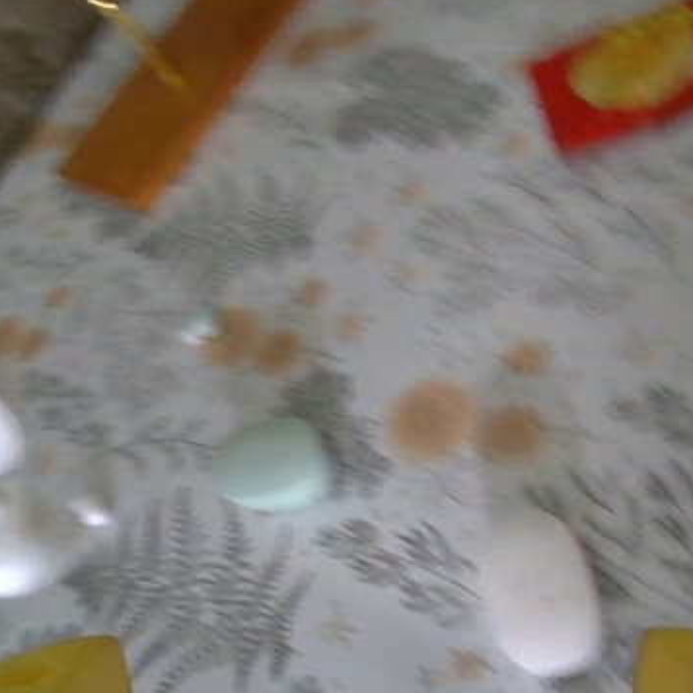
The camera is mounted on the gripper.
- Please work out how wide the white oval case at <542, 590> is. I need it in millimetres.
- Something like 41 millimetres.
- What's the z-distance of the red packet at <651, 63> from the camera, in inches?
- It's roughly 14.5 inches from the lens.
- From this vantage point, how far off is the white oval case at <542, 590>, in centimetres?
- The camera is 27.1 centimetres from the white oval case at <542, 590>.
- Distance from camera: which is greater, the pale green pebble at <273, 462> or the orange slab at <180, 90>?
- the orange slab
